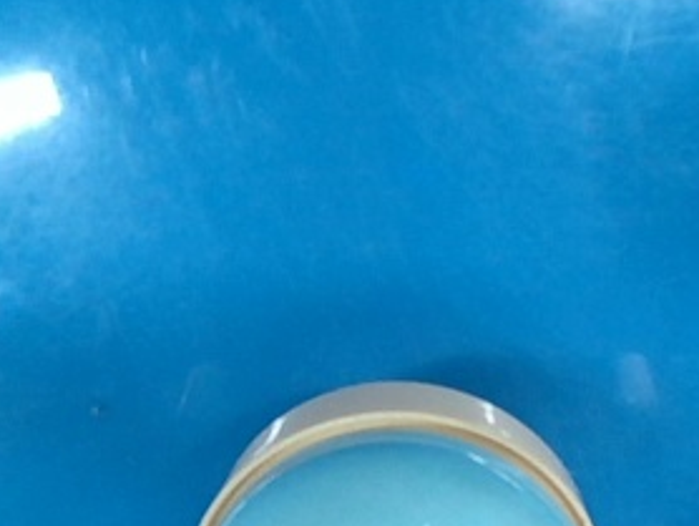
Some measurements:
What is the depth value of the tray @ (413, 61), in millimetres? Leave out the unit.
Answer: 164
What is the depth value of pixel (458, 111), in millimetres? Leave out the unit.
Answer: 165
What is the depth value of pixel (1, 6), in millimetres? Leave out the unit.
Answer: 172
